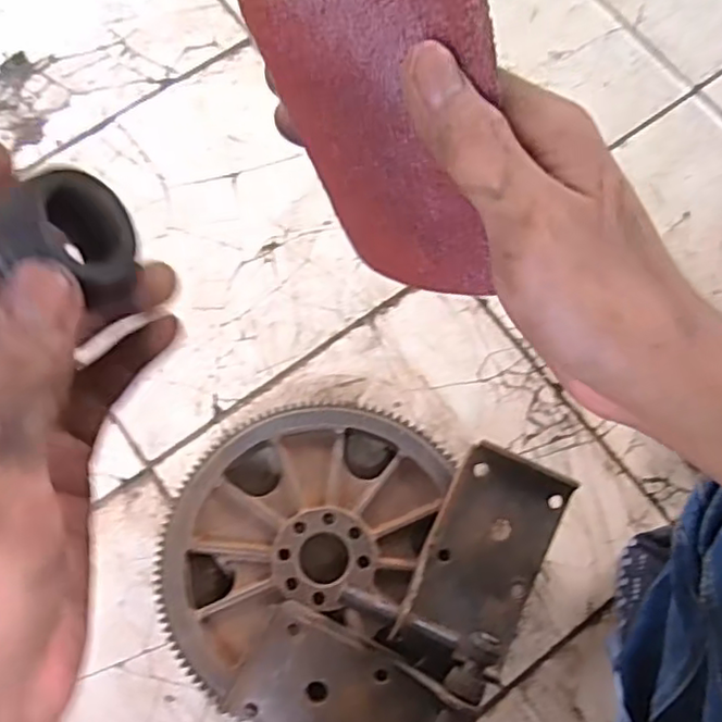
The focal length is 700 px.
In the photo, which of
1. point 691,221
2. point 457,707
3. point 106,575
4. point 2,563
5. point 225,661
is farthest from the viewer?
point 691,221

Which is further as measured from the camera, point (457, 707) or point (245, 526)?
point (245, 526)

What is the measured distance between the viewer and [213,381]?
30.58 inches

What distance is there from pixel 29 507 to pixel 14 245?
0.061 meters

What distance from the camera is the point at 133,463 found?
2.453 feet

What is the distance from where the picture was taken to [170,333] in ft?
0.707

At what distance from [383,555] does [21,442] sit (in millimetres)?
540

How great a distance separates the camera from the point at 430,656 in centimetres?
59.5

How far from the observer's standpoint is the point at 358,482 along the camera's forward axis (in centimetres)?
69.3

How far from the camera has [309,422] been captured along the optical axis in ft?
2.330

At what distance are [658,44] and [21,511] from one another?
0.977 m

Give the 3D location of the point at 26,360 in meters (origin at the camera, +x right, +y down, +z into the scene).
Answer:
(-0.073, 0.001, 0.160)

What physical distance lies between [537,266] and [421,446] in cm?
52.3

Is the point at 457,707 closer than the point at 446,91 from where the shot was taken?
No

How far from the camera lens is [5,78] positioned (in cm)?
94.1

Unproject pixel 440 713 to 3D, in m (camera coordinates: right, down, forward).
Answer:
(0.069, 0.304, 0.567)

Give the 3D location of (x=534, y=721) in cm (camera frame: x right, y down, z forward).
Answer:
(16.8, 35.0, 63.5)

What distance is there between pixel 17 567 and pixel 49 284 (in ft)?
0.209

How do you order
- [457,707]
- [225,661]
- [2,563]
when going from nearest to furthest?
[2,563], [457,707], [225,661]

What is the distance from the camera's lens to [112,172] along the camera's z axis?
88.4 cm

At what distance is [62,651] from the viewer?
18.6 cm

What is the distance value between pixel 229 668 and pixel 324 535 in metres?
0.153
